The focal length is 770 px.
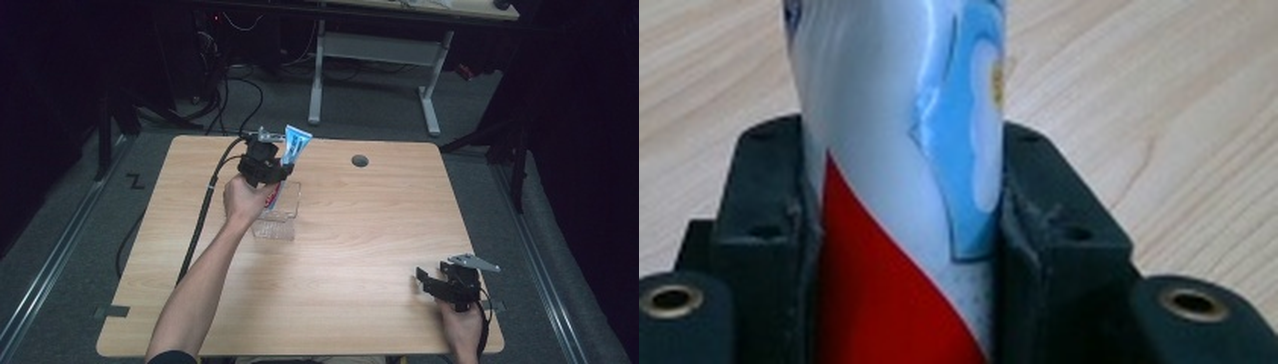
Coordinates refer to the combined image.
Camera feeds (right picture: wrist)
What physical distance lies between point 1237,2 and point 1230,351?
1.088 feet

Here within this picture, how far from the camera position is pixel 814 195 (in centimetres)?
8.8

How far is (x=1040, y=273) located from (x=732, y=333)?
32 millimetres

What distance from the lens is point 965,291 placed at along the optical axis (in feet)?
0.283

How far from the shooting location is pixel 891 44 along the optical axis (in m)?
0.084

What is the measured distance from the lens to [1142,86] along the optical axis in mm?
335

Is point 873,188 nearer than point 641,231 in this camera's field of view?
Yes

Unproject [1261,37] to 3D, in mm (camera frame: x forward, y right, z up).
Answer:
(363, 130, 64)

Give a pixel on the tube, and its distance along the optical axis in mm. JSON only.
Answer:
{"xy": [909, 47], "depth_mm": 84}

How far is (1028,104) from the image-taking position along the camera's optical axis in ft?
1.049

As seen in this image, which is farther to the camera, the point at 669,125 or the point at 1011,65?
the point at 1011,65

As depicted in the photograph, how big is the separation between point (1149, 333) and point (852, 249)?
1.21 inches

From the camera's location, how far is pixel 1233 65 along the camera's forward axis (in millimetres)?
351

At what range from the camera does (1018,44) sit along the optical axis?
335 mm

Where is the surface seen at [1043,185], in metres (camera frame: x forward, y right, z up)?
(0.093, 0.009, 0.000)

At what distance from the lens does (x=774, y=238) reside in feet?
0.254

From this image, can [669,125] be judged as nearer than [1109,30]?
Yes

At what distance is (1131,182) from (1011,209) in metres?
0.227
